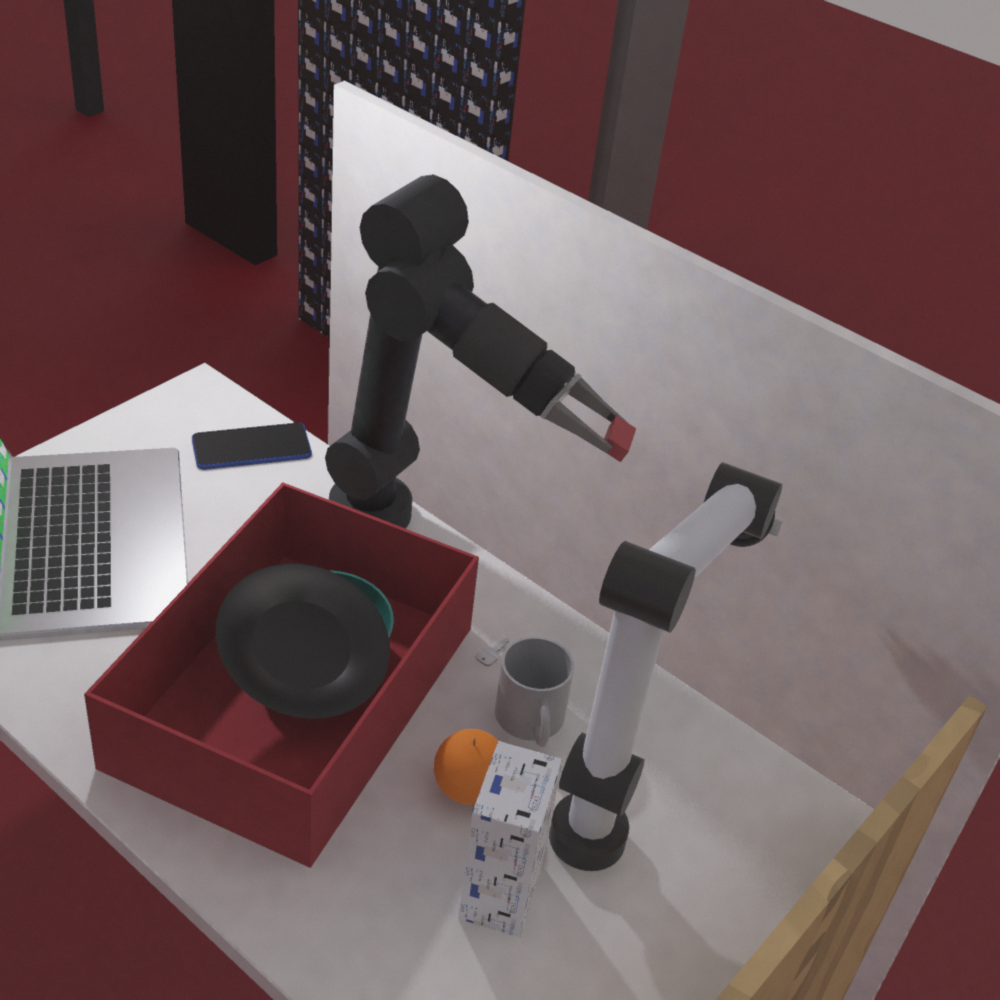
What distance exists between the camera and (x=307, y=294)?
11.547ft

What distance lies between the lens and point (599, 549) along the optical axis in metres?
2.034

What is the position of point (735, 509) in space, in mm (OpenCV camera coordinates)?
(234, 9, 1374)

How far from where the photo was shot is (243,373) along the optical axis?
3400 mm

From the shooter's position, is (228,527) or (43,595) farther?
(228,527)

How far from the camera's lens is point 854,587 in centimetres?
174.2

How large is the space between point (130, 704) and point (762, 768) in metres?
0.695

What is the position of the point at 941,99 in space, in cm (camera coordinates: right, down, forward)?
(161.6, -146.6, 506.4)

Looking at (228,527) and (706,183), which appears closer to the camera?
(228,527)

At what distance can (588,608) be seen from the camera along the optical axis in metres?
2.114

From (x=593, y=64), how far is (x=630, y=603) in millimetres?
4161

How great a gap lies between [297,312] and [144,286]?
16.29 inches

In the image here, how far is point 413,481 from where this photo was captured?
2265mm

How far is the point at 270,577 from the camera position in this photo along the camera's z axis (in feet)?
5.033

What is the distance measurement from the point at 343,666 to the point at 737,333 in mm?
623

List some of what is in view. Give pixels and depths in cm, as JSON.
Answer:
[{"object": "box", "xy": [508, 838], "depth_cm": 126.1}, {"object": "plate", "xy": [302, 641], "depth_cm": 151.2}]

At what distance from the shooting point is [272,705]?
4.728 feet

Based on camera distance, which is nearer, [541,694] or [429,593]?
[541,694]
